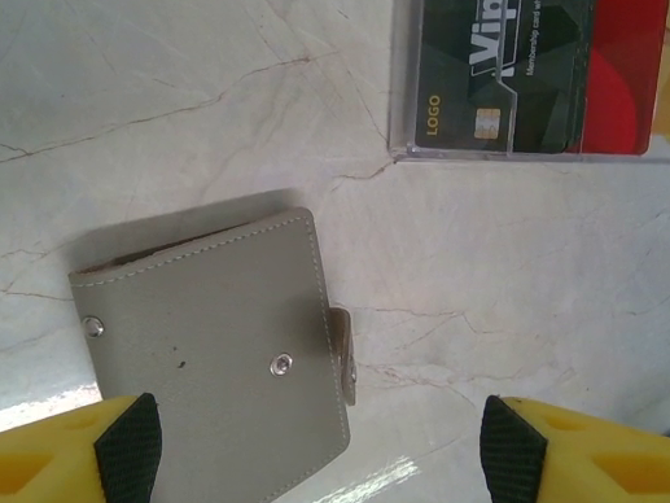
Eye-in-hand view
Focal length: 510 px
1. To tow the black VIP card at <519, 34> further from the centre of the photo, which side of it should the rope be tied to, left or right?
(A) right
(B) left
(A)
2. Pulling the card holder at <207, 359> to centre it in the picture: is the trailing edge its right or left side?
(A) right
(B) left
(B)
